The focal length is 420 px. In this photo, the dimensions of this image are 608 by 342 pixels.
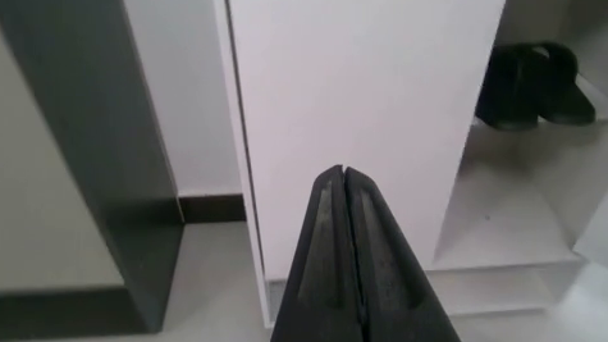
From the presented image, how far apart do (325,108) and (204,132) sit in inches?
12.06

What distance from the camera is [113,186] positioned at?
0.444 m

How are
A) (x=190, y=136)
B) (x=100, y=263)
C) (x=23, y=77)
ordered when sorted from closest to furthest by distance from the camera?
(x=23, y=77) → (x=100, y=263) → (x=190, y=136)

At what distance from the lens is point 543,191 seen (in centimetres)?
56.5

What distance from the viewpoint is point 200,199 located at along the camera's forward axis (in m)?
0.675

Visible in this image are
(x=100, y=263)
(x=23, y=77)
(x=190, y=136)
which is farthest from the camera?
(x=190, y=136)

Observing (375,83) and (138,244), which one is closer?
(375,83)

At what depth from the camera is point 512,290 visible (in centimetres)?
53.8

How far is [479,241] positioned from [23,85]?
1.649ft

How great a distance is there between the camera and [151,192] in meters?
0.553

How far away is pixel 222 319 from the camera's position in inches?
22.06

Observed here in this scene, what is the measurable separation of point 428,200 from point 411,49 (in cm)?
16.2

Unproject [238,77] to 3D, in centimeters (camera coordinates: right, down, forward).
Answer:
(-5.2, -7.3, 33.2)

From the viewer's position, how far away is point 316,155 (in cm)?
37.8

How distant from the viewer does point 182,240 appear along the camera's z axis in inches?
26.40

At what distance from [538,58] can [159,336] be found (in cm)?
58.7

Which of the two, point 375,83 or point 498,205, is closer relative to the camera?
point 375,83

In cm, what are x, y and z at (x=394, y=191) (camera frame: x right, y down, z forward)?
(9.0, 2.1, 40.8)

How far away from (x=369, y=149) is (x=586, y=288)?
1.489 feet

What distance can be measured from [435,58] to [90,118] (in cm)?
32.0

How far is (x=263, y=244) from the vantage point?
44.3cm

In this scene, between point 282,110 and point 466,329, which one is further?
point 466,329

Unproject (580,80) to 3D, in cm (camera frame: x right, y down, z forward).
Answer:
(32.1, -10.5, 47.8)
